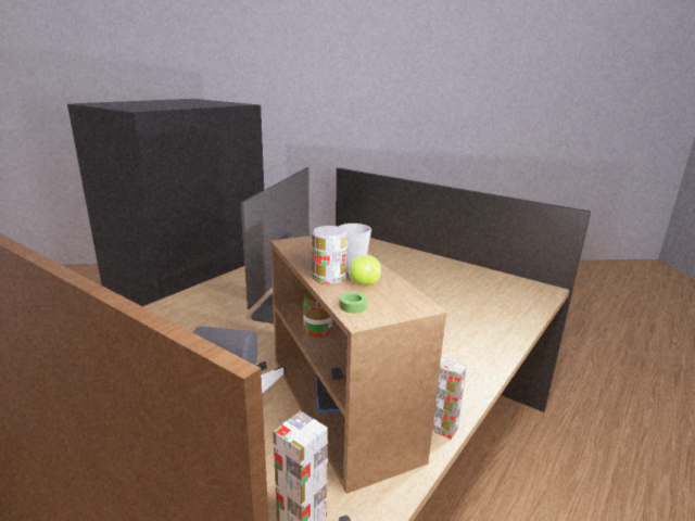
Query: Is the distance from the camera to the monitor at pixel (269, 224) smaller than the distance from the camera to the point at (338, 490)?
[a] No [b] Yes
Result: a
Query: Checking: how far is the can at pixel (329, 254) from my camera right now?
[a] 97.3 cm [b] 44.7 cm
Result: a
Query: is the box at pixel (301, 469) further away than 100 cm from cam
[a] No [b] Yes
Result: a
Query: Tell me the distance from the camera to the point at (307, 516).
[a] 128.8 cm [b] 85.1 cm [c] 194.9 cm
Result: b
